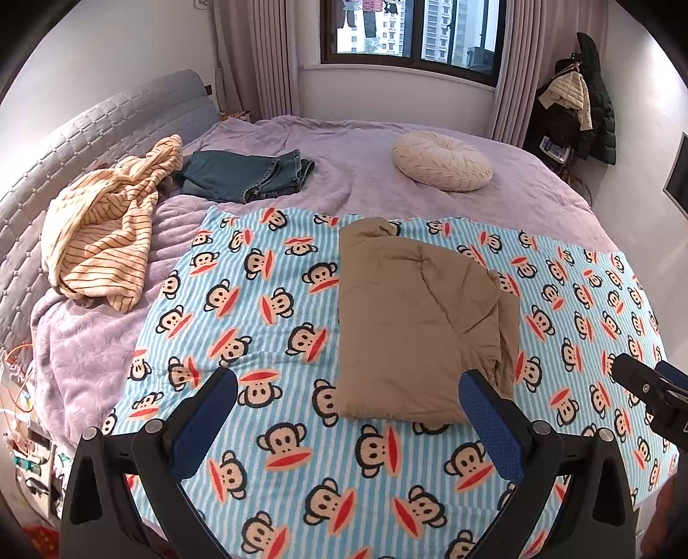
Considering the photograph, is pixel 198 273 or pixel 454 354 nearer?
pixel 454 354

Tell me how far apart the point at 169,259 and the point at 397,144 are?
79.5 cm

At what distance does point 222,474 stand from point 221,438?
0.058 m

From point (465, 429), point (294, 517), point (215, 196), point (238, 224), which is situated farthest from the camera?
point (215, 196)

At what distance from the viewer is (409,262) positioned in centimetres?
41.7

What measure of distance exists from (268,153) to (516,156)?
1.235 metres

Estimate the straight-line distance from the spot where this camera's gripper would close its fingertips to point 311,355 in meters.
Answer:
0.309

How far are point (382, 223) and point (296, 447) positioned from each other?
1.329ft

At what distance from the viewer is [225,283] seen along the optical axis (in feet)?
1.654

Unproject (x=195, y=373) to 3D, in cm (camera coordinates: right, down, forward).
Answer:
(-26.2, 13.9, 39.0)

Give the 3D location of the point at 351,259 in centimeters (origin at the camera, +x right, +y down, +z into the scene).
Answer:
(0.9, -5.7, 45.1)

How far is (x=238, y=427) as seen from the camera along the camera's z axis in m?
0.337

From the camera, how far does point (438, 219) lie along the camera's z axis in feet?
2.182

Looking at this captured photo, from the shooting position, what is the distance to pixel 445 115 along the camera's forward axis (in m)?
1.498

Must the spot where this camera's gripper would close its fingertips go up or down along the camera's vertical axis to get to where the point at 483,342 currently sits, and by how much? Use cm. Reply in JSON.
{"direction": "down", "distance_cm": 3.6}

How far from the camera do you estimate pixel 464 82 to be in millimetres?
1270

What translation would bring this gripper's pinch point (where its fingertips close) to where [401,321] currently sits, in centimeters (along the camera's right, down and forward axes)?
(7.6, 0.4, 22.7)

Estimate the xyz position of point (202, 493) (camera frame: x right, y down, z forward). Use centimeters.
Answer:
(-20.7, 29.0, 25.7)

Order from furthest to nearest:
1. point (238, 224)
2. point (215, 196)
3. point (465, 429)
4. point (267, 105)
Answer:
point (267, 105) → point (215, 196) → point (238, 224) → point (465, 429)

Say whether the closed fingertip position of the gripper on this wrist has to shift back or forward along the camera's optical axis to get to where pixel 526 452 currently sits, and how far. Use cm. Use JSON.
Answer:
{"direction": "back", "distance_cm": 7.8}

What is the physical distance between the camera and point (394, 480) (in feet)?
0.974

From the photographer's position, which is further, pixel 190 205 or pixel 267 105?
pixel 267 105

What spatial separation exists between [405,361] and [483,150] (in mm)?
1234

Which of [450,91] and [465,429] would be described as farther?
[450,91]

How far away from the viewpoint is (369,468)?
1.014 ft

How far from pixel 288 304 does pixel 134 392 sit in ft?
1.178

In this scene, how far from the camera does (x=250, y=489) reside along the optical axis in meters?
0.276
